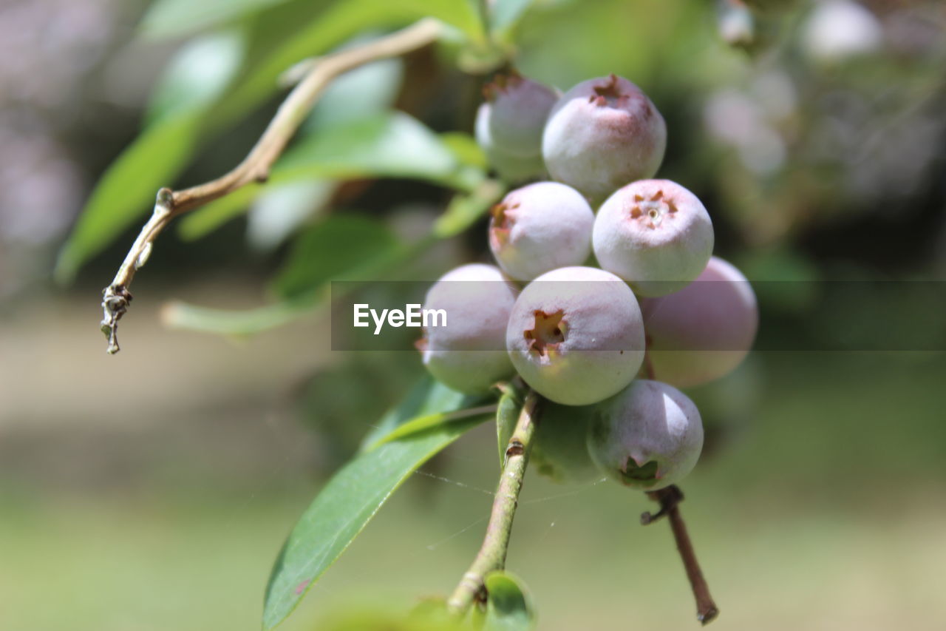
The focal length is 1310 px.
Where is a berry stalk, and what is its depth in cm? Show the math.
Pixel: (499, 513)
Edge pixels: (458, 616), (537, 396)
Apparent span = sqrt((537 - 458)**2 + (616 - 396)**2) = 234 px
True span ~ 1.8 cm
Distance from the camera = focal length * true span / apparent span = 1310 * 1.8 / 234 = 10.1 cm
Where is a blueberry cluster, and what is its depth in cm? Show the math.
Pixel: (593, 286)
Edge pixels: (553, 90), (633, 485)
Apparent span = sqrt((633 - 553)**2 + (485 - 90)**2) = 403 px
True span ~ 3.7 cm
Distance from the camera = focal length * true span / apparent span = 1310 * 3.7 / 403 = 12.0 cm
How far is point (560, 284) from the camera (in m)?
0.113
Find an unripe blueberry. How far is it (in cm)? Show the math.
Pixel: (576, 336)
Edge pixels: (559, 268), (593, 402)
Apparent span = sqrt((593 - 559)**2 + (402 - 268)**2) = 138 px
True span ~ 1.2 cm
Distance from the camera = focal length * true span / apparent span = 1310 * 1.2 / 138 = 11.4 cm
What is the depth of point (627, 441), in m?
0.112
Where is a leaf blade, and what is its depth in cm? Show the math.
Pixel: (348, 513)
Edge pixels: (263, 625), (467, 419)
Apparent span = sqrt((467 - 263)**2 + (625 - 419)**2) = 290 px
True span ~ 2.7 cm
Distance from the camera = focal length * true span / apparent span = 1310 * 2.7 / 290 = 12.2 cm
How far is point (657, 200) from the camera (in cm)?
11.5
